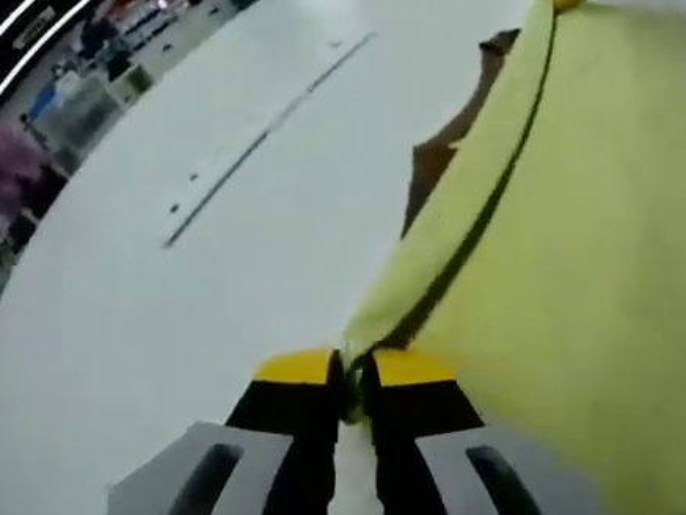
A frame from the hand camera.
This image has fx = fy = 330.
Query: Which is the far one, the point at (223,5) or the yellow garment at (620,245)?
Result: point at (223,5)
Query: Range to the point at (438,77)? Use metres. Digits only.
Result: 0.204
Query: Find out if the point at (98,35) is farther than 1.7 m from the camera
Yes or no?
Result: Yes
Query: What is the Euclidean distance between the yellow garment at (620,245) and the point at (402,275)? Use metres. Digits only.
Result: 0.094
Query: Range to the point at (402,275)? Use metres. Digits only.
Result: 0.133
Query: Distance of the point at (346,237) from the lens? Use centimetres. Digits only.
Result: 16.9
